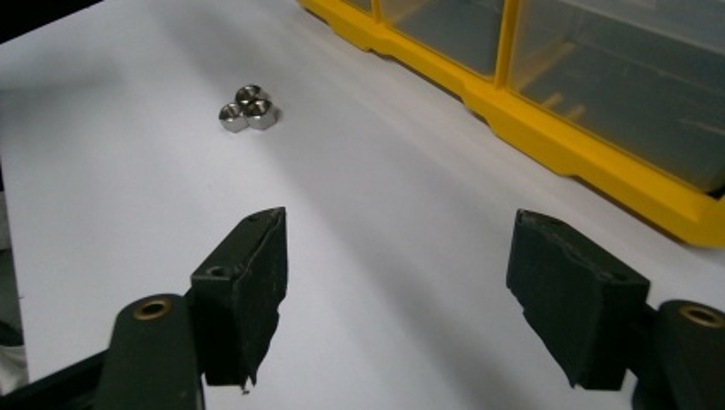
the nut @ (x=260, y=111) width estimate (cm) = 2.3
